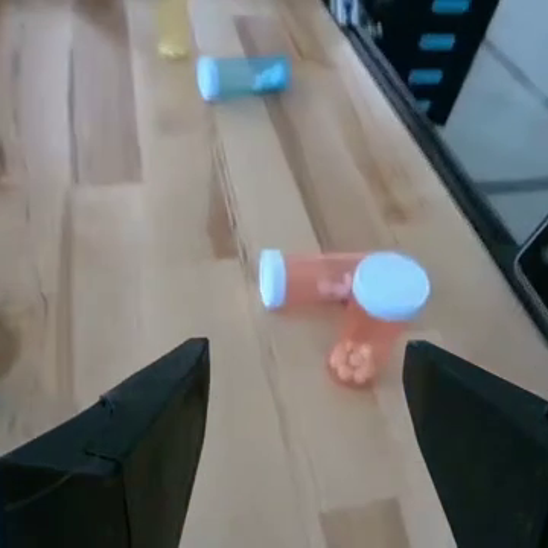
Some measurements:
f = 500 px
With focus locked on the white cap at (273, 261), does the yellow bottle at (178, 43) sit behind the focus or in front of the focus?
behind the focus

To push the yellow bottle at (178, 43) closer to the white cap at (273, 261), which way in the camera image should the gripper shove it, left or right?
right

Want the yellow bottle at (178, 43) closer to the image centre? Push it from which side, right or left?
left

